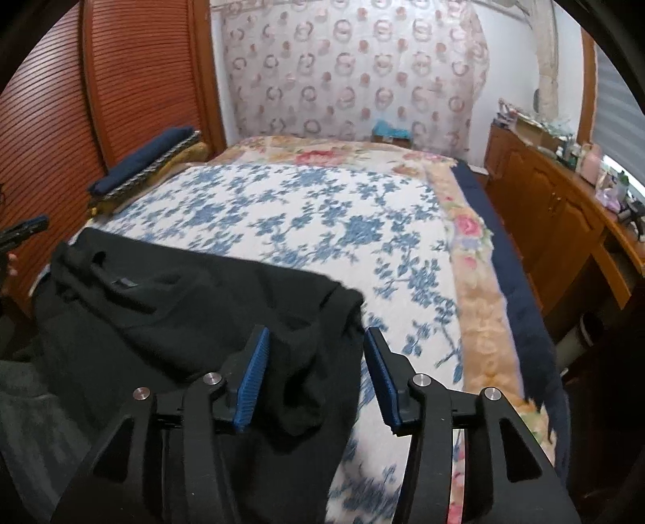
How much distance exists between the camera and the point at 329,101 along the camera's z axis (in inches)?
69.38

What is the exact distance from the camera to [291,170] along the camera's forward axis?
0.429 metres

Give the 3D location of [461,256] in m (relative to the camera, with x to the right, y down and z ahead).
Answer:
(0.421, -0.033, 0.631)

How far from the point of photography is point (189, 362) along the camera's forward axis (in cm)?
14.7

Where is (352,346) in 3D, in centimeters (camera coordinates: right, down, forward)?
(2.6, 5.5, 16.8)

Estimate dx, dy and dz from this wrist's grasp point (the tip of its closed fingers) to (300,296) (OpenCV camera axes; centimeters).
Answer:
(-1.3, -1.4, 5.9)

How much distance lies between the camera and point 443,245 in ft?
0.863

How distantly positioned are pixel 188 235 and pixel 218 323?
0.613 feet

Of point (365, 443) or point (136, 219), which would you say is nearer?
point (365, 443)

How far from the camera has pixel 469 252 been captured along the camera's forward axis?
25.25 inches

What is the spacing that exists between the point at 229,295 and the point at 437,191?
998 millimetres

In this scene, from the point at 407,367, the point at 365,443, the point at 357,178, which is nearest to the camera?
the point at 407,367

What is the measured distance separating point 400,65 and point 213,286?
2.143 metres

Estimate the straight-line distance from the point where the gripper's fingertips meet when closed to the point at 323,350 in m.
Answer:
0.032

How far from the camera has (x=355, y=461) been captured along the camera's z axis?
11.9 cm

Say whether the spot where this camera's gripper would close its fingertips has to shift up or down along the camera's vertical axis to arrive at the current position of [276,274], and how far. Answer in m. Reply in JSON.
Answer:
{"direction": "up", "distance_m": 0.031}

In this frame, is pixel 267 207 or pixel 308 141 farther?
pixel 308 141

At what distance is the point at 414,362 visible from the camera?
166mm

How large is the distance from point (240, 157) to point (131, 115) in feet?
2.171

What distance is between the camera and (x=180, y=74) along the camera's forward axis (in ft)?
2.864

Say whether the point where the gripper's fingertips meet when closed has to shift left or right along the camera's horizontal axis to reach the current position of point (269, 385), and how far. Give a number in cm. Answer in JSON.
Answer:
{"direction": "left", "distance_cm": 2.7}

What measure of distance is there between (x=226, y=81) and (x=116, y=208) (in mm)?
2170

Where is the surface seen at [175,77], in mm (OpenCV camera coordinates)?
(-729, -989, 850)

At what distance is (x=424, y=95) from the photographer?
1499mm

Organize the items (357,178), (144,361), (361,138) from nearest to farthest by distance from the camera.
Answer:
(144,361)
(357,178)
(361,138)

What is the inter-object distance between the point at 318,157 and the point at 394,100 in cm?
107.9

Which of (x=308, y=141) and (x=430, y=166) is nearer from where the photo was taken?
(x=430, y=166)
